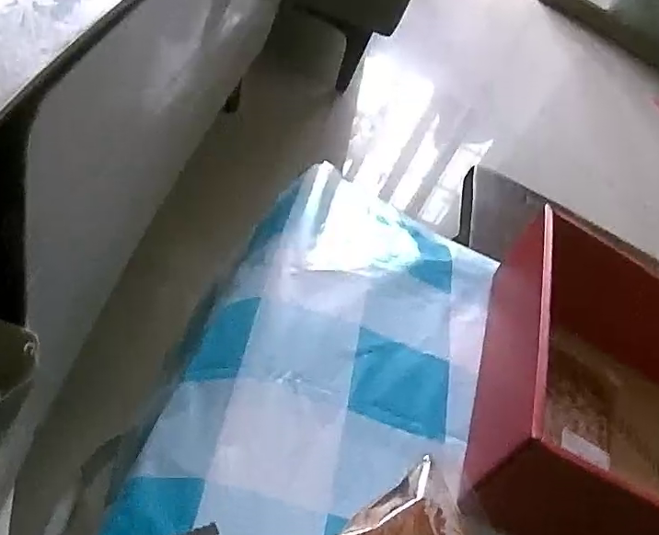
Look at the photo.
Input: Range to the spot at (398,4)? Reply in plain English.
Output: I'd estimate 35.2 inches.
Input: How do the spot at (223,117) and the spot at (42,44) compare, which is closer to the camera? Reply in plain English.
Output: The spot at (42,44) sits closer.
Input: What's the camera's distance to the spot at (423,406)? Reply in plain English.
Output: 13.7 inches or so.
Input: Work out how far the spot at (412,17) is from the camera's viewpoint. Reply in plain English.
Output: Close to 53.1 inches.
